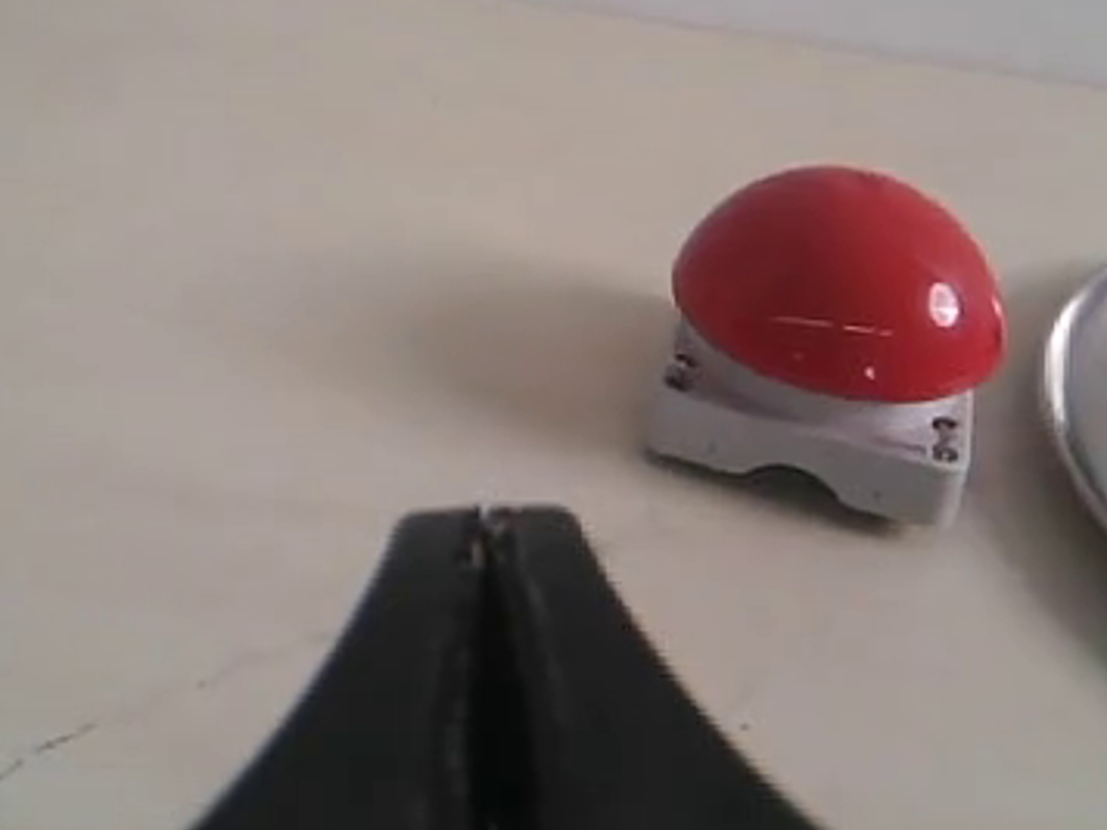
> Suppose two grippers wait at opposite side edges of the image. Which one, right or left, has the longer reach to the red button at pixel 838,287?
left
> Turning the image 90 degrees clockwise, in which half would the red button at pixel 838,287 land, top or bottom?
bottom
